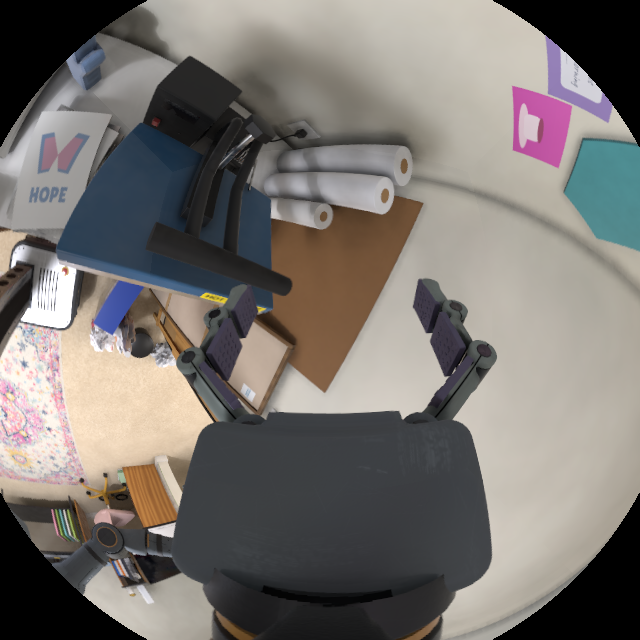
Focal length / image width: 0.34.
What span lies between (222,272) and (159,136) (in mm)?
337

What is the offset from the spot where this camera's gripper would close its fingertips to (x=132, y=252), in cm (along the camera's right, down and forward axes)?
(-25.0, -7.0, 6.0)

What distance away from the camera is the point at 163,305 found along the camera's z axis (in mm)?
981

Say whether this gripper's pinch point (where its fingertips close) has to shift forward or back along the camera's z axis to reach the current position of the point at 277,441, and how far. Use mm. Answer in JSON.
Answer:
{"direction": "back", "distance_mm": 93}

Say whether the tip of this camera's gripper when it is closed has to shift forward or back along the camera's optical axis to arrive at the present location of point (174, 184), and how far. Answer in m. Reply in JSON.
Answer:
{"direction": "forward", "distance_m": 0.121}

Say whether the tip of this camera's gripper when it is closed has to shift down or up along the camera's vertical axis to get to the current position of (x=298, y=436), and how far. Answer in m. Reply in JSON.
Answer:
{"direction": "down", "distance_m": 0.045}

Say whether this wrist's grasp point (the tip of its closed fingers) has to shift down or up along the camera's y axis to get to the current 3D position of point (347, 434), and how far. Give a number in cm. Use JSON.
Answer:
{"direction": "down", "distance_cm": 4.4}

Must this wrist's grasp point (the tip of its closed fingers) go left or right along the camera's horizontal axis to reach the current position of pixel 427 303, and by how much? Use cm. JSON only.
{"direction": "right", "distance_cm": 5.2}

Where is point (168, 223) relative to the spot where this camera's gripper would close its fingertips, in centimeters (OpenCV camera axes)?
(-23.5, -12.7, 11.1)

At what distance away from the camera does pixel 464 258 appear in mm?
422

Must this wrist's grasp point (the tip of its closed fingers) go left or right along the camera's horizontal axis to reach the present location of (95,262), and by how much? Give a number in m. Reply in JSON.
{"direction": "left", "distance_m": 0.278}

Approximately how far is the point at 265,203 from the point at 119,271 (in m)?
0.375

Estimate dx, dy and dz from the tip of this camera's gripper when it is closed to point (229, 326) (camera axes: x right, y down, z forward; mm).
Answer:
(-56, 20, -32)

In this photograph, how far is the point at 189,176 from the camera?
28.7 centimetres

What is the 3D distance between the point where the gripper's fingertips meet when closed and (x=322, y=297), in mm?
483

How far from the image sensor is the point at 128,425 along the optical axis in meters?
1.238

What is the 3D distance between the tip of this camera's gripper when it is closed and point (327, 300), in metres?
0.472

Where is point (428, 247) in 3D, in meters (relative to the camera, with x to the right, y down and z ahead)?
(0.269, -0.180, 0.477)

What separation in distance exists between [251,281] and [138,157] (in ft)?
1.002

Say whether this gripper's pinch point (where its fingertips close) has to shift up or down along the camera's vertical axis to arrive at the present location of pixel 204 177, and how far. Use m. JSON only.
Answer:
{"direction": "up", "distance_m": 0.187}
